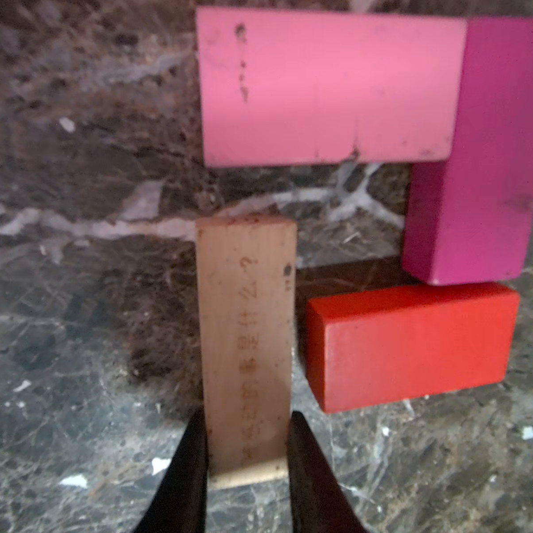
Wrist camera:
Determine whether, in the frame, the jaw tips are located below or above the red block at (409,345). Below.
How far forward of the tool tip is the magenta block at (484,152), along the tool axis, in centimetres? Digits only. 1.6
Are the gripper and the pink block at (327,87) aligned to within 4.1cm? No.
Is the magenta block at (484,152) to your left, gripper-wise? No.
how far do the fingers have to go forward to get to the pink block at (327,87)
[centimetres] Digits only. 1.2
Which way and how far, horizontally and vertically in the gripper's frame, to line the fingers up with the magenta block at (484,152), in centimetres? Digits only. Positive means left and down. (-6.0, -7.7)
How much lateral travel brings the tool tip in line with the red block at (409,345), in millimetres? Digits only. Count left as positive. -47
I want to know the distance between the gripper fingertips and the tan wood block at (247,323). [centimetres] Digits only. 4.0
